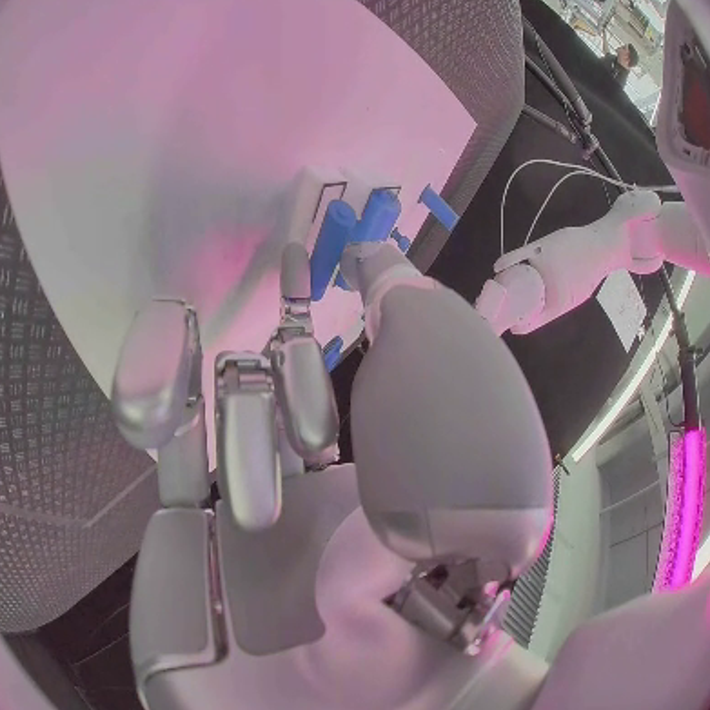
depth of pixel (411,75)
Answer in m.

0.104 m

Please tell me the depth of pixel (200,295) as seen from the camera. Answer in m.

0.099 m

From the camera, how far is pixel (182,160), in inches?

2.2 in

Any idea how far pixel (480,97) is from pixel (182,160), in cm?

30.1 cm

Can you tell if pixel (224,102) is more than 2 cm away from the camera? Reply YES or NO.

YES

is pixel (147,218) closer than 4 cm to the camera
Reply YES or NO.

NO

